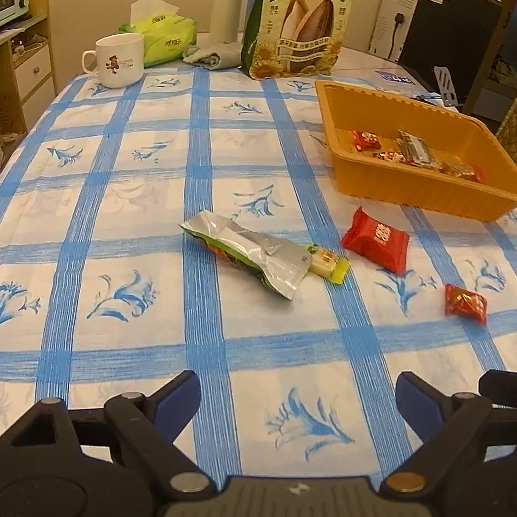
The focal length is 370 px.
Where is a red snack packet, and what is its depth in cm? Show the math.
Pixel: (383, 244)
Edges: (370, 259), (388, 226)
Apparent size = sqrt((388 - 370)**2 + (259 - 226)**2) = 38 px
True size ~ 3.6 cm
Depth = focal length * true size / apparent size = 370 * 3.6 / 38 = 35.1 cm
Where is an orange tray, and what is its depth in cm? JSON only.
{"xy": [350, 108], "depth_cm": 47.9}
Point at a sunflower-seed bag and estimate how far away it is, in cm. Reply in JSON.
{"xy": [298, 17], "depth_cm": 51.2}
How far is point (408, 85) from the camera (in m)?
0.649
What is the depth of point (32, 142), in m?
0.386
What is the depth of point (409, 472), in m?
0.062
